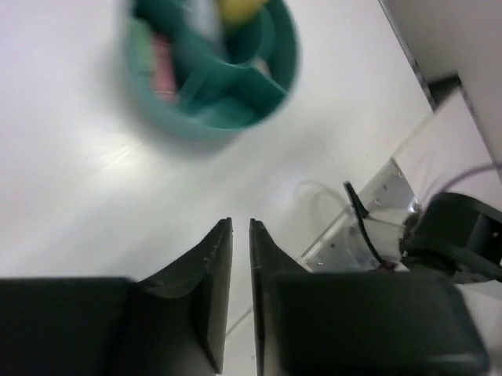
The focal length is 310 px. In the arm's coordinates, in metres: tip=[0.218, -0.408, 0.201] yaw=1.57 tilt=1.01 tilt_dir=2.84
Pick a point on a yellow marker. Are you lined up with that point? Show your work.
Yellow marker: at (238, 12)
Where the gripper would land if lowered straight down: (169, 218)
Offset right in the image ≈ 0.026 m
Offset up in the image ≈ 0.155 m
Image right, in the arm's axes = (cos(yaw), sin(yaw)) = (cos(1.57), sin(1.57)) = (0.001, 1.000)
Image up, in the arm's axes = (-sin(yaw), cos(yaw)) = (-1.000, 0.001)
Move = offset right × image right + offset up × image up = 0.026 × (0.001, 1.000) + 0.155 × (-1.000, 0.001) = (-0.155, 0.026) m
New position = tip + move = (0.218, -0.408) + (-0.155, 0.026) = (0.063, -0.382) m
Distance to move = √((-0.155)² + 0.026²) = 0.157 m
Lined up (within 0.02 m)? 0.157 ≥ 0.02, so no
